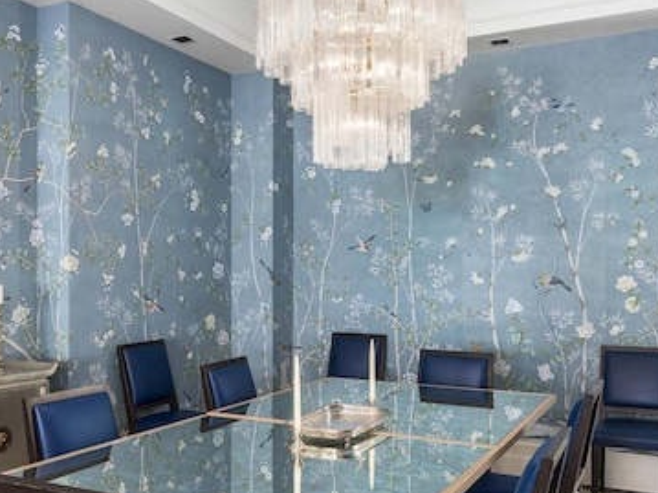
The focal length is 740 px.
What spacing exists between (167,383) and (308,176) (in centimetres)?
199

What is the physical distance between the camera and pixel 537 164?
4949mm

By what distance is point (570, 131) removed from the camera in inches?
193

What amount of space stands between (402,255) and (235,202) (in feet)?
4.27

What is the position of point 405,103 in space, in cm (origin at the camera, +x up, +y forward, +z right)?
(58, 310, 31)

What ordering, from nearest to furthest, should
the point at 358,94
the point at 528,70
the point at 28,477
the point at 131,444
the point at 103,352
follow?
the point at 28,477 → the point at 131,444 → the point at 358,94 → the point at 103,352 → the point at 528,70

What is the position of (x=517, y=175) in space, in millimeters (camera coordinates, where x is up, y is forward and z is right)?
(465, 4992, 1241)

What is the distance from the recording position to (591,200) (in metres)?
4.82

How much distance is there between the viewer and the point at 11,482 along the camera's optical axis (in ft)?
4.67

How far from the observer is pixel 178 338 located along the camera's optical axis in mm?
4906

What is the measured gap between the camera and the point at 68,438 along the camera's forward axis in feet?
7.65

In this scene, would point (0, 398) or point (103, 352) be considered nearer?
point (0, 398)

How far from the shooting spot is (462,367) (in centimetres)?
397

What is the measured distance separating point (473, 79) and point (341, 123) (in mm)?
2348

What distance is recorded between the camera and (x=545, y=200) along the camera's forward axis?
16.2 ft

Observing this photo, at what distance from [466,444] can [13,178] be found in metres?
2.79

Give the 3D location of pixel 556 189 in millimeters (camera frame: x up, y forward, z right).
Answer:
(361, 4905, 1467)

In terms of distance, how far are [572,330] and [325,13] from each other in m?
2.89

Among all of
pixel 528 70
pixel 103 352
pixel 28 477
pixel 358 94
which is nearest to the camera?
pixel 28 477

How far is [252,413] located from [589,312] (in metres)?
2.67

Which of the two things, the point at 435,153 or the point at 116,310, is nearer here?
the point at 116,310

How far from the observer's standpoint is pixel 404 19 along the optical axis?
113 inches

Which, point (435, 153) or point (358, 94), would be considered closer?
point (358, 94)
